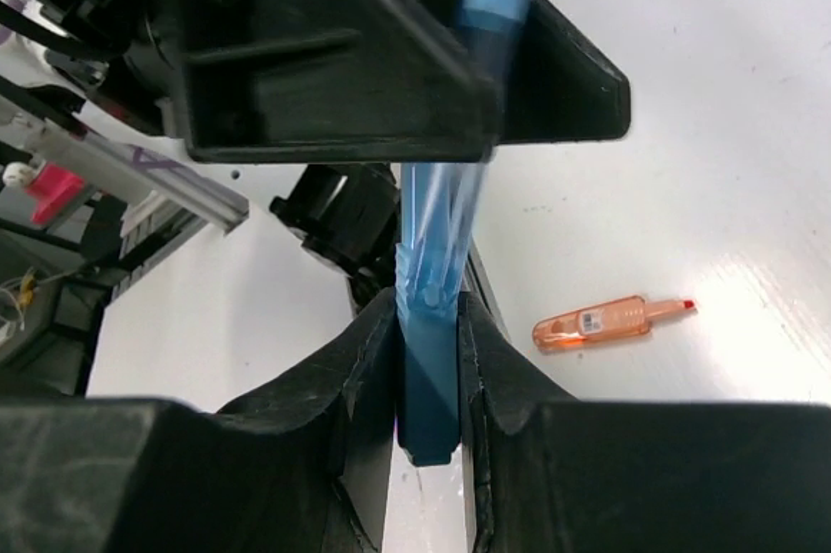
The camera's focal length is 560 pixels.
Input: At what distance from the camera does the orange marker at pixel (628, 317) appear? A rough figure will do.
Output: About 38 cm from the camera.
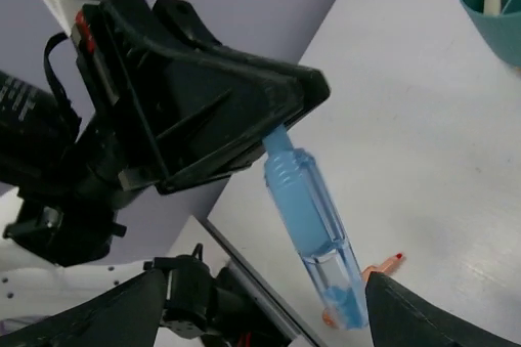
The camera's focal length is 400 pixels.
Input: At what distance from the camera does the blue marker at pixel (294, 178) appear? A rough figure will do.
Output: About 17 cm from the camera.
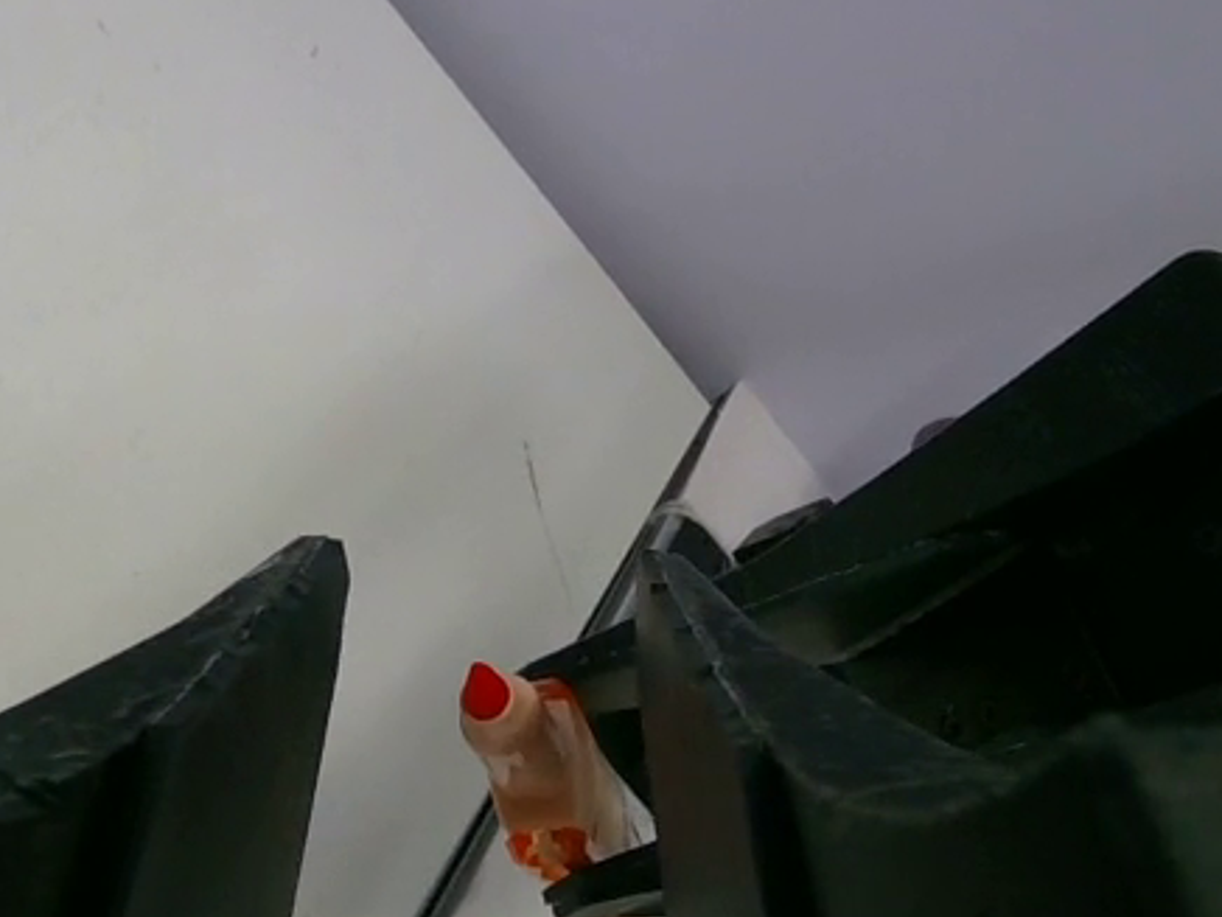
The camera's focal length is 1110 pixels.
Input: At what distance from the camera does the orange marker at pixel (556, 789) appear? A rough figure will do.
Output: About 16 cm from the camera.
